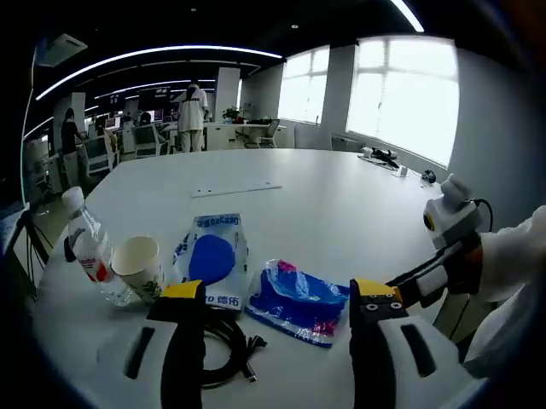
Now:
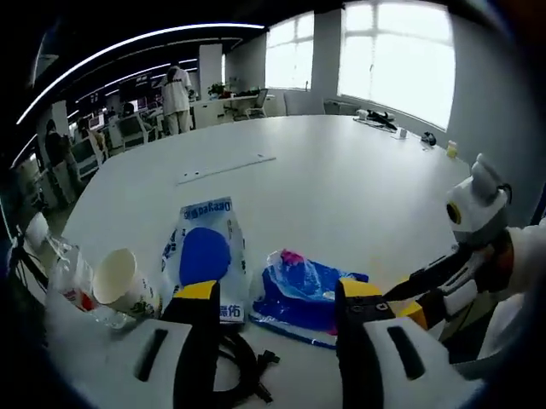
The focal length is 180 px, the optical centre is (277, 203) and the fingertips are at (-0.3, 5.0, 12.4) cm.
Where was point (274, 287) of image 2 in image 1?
[270, 286]
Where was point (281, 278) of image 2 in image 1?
[276, 280]
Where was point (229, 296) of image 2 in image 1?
[230, 290]
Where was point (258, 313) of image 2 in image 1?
[253, 307]
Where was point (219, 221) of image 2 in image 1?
[228, 232]
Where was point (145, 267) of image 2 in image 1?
[162, 255]
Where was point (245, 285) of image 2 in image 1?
[245, 284]
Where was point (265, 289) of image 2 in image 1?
[262, 287]
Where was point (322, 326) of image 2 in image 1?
[306, 322]
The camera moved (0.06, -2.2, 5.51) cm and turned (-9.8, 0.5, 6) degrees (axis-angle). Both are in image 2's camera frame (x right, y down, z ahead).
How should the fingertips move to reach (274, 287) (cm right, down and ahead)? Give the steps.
Same point in image 1: (270, 286)
Lens distortion: small
Corrected for the turn = (270, 286) rotated by (9.8, -0.5, -6) degrees = (276, 251)
Shift in y = 251 - 287 = -36 px
Pixels from centre = 251 - 203 = 48 px
Depth = (focal length × move down - pixels from centre × move ahead) / shift = (180 × (-2.2) - 48 × 5.51) / (-36) = (-396 - 264.48) / (-36) = -660.48 / (-36) = 18.3 cm
Right of the camera ≈ -0.3 cm
Down from the camera ≈ 9.3 cm
From the fingertips = (right, down, depth) - fingertips = (-0.3, 9.3, 18.3) - (-0.3, 5.0, 12.4) = (0.0, 4.3, 5.9) cm
Would the fingertips close on that exact spot? no
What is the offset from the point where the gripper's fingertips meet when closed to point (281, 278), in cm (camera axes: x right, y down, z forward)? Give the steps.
Same point in image 1: (276, 280)
Lens distortion: small
Corrected for the turn = (276, 280) rotated by (9.8, -0.5, -6) degrees = (281, 246)
Shift in y = 246 - 278 = -32 px
Pixels from centre = 246 - 203 = 43 px
Depth = (focal length × move down - pixels from centre × move ahead) / shift = (180 × (-2.2) - 43 × 5.51) / (-32) = (-396 - 236.93) / (-32) = -632.93 / (-32) = 19.8 cm
Right of the camera ≈ 0.4 cm
Down from the camera ≈ 8.8 cm
From the fingertips = (right, down, depth) - fingertips = (0.4, 8.8, 19.8) - (-0.3, 5.0, 12.4) = (0.7, 3.8, 7.4) cm
Would the fingertips close on that exact spot? no
